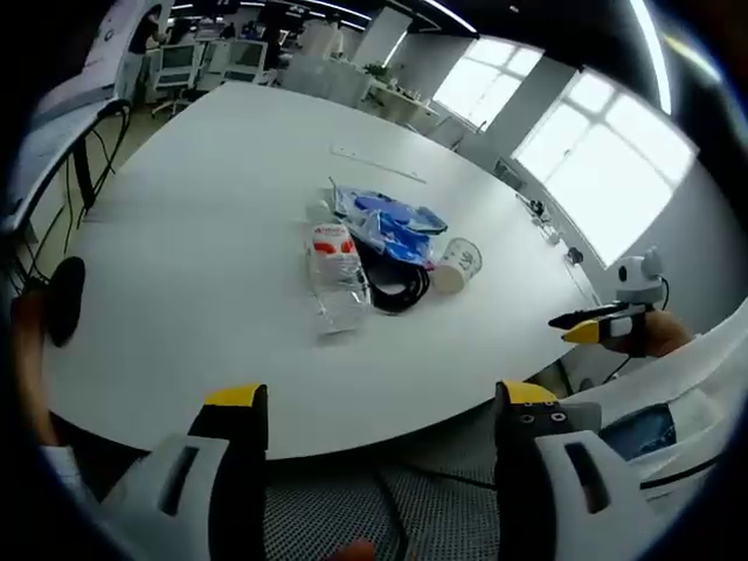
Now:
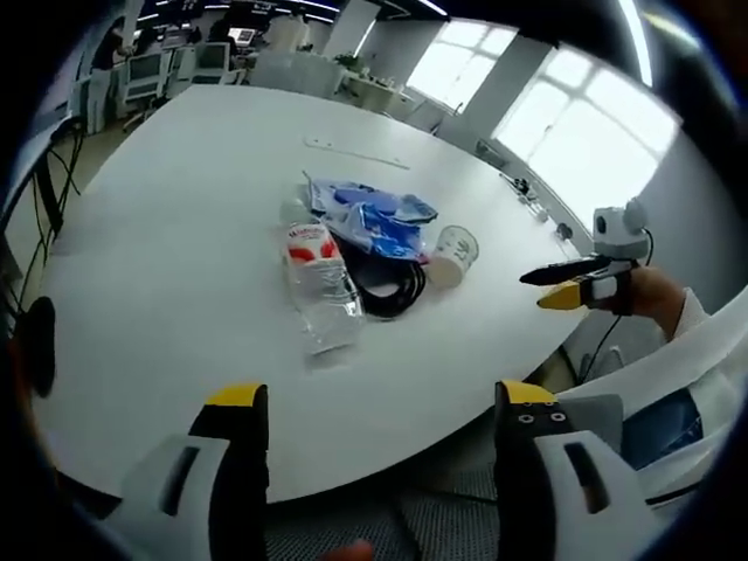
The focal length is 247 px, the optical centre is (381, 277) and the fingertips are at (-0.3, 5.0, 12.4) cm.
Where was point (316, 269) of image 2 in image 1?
[336, 261]
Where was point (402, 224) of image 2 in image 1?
[414, 233]
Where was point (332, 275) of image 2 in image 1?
[349, 267]
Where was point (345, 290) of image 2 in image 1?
[358, 282]
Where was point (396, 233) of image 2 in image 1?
[408, 240]
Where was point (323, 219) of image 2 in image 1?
[344, 221]
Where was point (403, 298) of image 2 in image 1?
[408, 297]
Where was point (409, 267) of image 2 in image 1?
[416, 271]
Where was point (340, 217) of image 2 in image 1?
[359, 222]
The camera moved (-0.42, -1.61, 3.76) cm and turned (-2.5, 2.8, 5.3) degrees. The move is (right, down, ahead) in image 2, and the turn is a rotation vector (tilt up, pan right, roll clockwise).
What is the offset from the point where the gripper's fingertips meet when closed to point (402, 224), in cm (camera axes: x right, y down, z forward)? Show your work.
Match in image 1: (414, 233)
Lens distortion: small
Without the rotation = (414, 233) rotated by (2.5, -2.8, -5.3) degrees = (397, 220)
Disparity in x = 397 - 402 = -5 px, too small to triangulate
Estimated depth ~ 34.6 cm
Right of the camera = (x - centre x) * depth / focal length = (402 - 381) * 34.6 / 247 = 2.9 cm
Down from the camera = (y - centre y) * depth / focal length = (224 - 277) * 34.6 / 247 = -7.4 cm
From the fingertips = (right, down, depth) - fingertips = (2.9, -7.4, 34.6) - (-0.3, 5.0, 12.4) = (3.2, -12.4, 22.2) cm
Between the fingers? no
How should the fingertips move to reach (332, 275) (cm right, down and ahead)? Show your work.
Match in image 1: (349, 267)
Lens distortion: small
Without the rotation = (349, 267) rotated by (2.5, -2.8, -5.3) degrees = (335, 260)
Disparity in y = 260 - 275 = -15 px
Pixels from centre = 260 - 277 = -17 px
Depth = (focal length * move down - pixels from centre * move ahead) / disparity = (247 * (-1.61) - (-17) * 3.76) / (-15) = (-397.67 - (-63.92)) / (-15) = -333.75 / (-15) = 22.2 cm
Right of the camera = (x - centre x) * depth / focal length = (332 - 381) * 22.2 / 247 = -4.4 cm
Down from the camera = (y - centre y) * depth / focal length = (275 - 277) * 22.2 / 247 = -0.2 cm
From the fingertips = (right, down, depth) - fingertips = (-4.4, -0.2, 22.2) - (-0.3, 5.0, 12.4) = (-4.1, -5.2, 9.8) cm
Between the fingers? no
